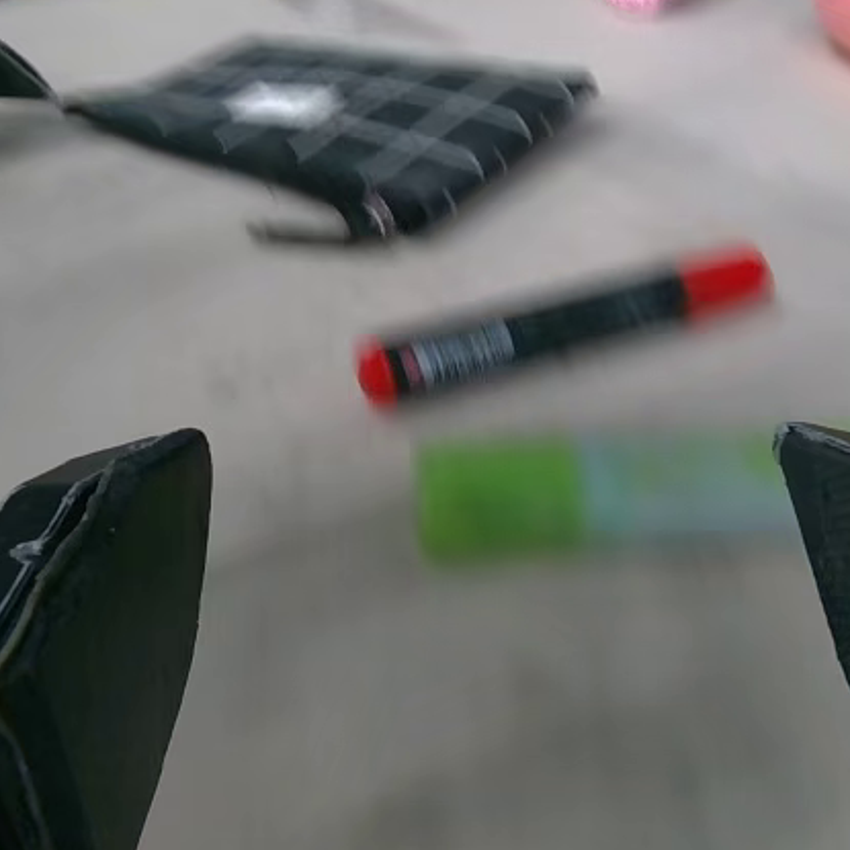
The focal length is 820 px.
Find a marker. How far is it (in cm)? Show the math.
Position in the image: (564, 328)
Edges: (556, 296), (571, 354)
Apparent size = sqrt((571 - 556)^2 + (354 - 296)^2) = 60 px
Actual size: about 1.6 cm
Depth = focal length * actual size / apparent size = 820 * 1.6 / 60 = 21.9 cm
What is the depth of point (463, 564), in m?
0.168
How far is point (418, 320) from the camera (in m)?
0.243
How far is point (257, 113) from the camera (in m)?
0.346
